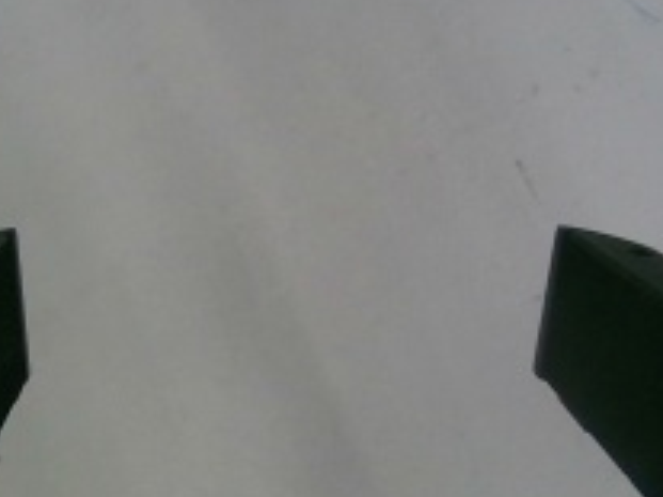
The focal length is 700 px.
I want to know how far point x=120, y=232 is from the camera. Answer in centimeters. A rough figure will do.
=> 23 cm
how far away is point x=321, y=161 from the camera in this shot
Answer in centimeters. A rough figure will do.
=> 24 cm
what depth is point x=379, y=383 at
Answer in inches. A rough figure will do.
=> 9 in
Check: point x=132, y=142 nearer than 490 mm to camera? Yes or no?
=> yes
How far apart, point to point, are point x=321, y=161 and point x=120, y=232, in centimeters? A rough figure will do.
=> 7 cm
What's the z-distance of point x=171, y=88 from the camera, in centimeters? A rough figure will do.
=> 24 cm
